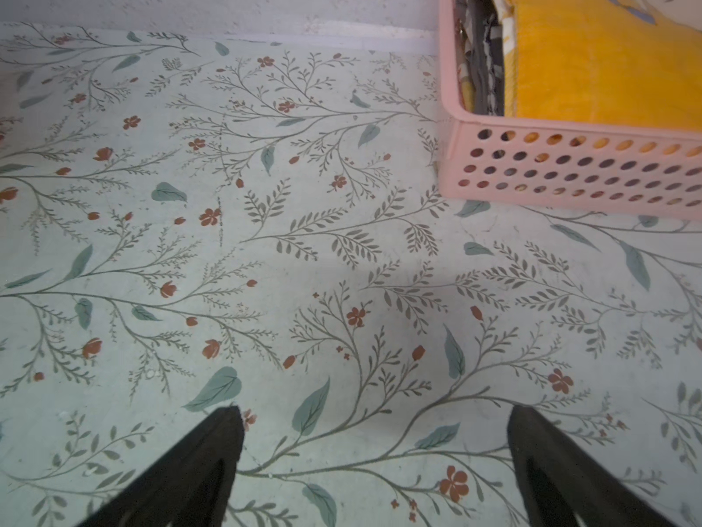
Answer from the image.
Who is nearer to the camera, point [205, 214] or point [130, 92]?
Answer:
Point [205, 214].
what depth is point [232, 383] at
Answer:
195 millimetres.
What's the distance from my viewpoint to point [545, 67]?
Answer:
170 millimetres.
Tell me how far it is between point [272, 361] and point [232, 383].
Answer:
26 millimetres.
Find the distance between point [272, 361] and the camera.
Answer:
199 millimetres.
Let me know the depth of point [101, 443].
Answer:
186 millimetres.
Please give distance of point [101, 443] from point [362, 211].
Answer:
217 millimetres.
